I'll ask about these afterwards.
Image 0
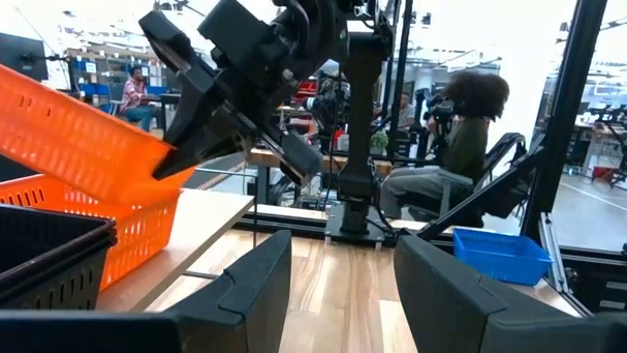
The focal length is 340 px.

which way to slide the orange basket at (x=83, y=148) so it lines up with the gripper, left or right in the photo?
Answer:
Right
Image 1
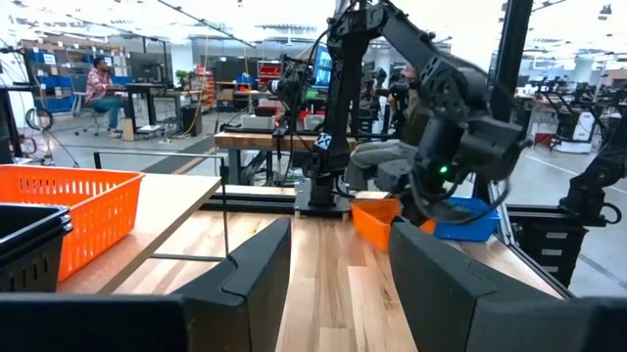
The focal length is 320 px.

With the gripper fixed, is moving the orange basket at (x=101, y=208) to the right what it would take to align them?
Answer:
Yes
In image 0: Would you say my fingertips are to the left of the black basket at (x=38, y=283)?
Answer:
No
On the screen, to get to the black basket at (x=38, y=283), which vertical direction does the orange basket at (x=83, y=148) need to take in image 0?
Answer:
Down
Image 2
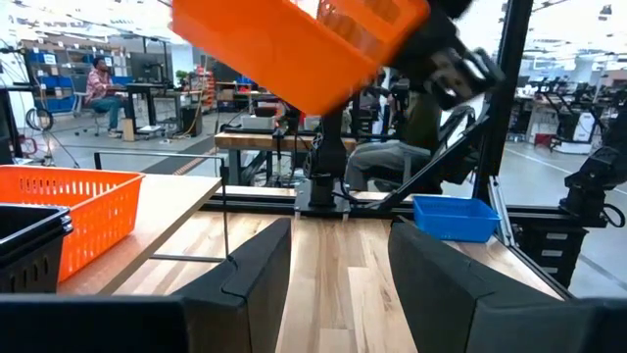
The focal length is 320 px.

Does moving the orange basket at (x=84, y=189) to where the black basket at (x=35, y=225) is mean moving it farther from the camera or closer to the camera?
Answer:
Closer
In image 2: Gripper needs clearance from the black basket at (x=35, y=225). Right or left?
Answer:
Right
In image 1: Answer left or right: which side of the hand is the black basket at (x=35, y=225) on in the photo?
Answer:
Left
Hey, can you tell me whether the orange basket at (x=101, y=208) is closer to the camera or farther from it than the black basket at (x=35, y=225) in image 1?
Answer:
Farther
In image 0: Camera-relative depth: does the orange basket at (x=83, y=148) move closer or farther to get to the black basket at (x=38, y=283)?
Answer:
Closer
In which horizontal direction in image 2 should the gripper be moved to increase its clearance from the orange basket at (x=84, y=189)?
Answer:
Right
